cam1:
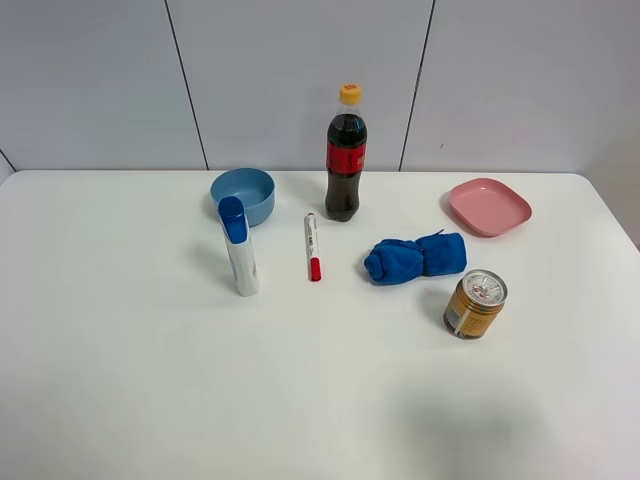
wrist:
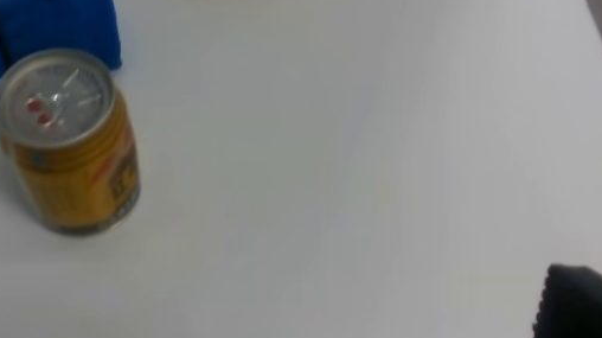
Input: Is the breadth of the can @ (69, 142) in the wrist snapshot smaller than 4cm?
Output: No.
